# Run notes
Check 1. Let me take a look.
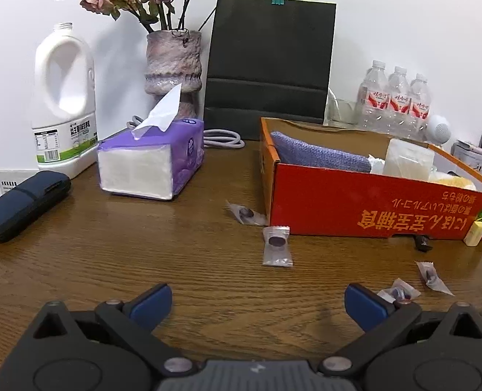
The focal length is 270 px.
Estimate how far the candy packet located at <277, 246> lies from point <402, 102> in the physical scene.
56.4 centimeters.

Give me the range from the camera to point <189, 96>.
58.7 centimeters.

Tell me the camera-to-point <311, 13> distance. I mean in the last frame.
46.1 centimeters.

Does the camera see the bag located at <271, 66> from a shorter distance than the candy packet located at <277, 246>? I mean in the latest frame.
No.

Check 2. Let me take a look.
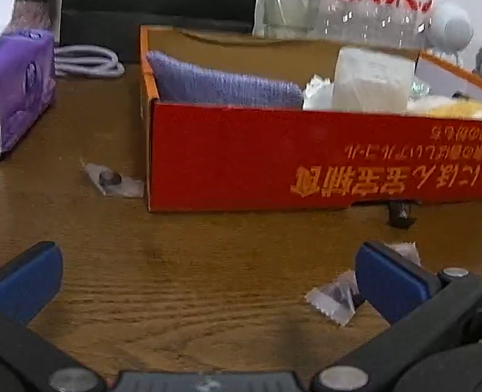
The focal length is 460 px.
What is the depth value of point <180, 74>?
26.0 centimeters.

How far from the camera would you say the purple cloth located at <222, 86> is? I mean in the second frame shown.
25.5 centimeters.

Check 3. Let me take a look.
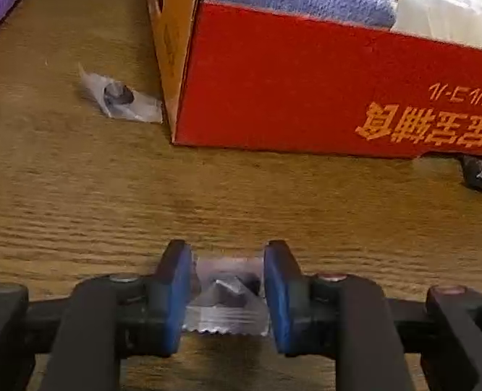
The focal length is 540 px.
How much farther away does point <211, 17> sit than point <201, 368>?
4.2 centimeters.

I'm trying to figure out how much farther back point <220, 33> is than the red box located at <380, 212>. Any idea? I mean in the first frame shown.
25.3 centimeters.

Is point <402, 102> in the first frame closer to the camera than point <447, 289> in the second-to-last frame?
No.

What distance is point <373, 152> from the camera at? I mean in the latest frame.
26.7 centimeters.

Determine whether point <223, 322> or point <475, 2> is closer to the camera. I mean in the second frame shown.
Point <223, 322>.

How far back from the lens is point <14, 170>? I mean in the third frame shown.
20.3 centimeters.

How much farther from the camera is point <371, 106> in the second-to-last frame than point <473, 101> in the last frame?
10.7 centimeters.

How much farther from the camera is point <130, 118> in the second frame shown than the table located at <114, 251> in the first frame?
18.1 centimeters.

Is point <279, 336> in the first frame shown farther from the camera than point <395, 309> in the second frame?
Yes.

